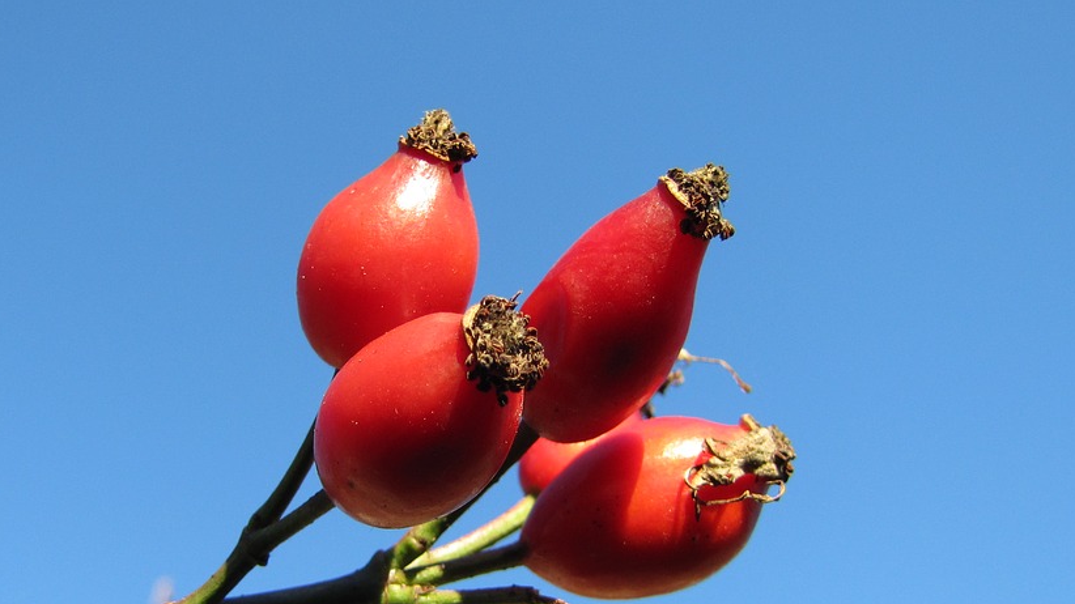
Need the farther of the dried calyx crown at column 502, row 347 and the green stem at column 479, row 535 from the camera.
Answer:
The green stem.
